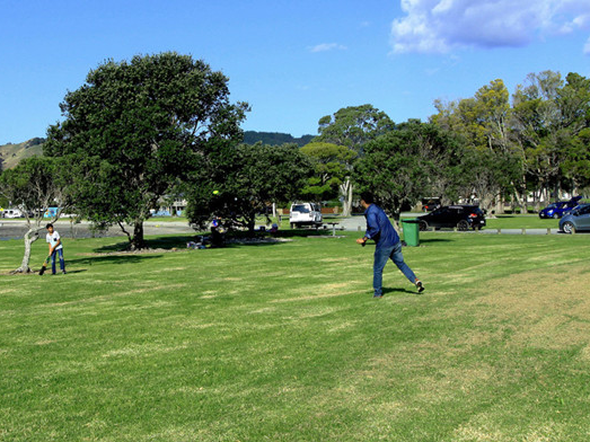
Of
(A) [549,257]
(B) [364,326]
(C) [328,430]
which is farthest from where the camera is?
(A) [549,257]

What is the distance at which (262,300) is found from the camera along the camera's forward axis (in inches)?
564

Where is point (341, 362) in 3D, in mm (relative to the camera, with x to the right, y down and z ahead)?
(545, 1752, 8453)

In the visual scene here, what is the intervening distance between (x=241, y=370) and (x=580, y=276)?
465 inches

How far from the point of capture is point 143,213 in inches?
1154

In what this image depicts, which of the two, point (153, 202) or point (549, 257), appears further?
point (153, 202)

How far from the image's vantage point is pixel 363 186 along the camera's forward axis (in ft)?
110

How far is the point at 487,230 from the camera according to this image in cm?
4620

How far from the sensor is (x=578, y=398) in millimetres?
6922

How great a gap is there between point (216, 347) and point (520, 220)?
2291 inches

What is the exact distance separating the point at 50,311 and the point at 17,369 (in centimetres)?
521

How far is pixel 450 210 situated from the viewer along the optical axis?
49.4m

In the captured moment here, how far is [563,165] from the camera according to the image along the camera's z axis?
3168 inches

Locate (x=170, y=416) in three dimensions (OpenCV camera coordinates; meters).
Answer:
(-1.20, 1.88, 6.34)

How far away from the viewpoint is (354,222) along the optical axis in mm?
62336

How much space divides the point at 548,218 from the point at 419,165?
37.5 m

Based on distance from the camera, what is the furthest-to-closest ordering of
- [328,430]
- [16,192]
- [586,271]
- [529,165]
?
[529,165], [16,192], [586,271], [328,430]

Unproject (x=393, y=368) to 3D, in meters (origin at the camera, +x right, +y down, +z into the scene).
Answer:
(1.13, 1.73, 8.13)

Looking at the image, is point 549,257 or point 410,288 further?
point 549,257

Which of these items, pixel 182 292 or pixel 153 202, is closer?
pixel 182 292

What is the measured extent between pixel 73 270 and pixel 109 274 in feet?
9.24

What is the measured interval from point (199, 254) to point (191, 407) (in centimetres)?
2361

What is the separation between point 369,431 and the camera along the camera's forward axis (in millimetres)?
5995
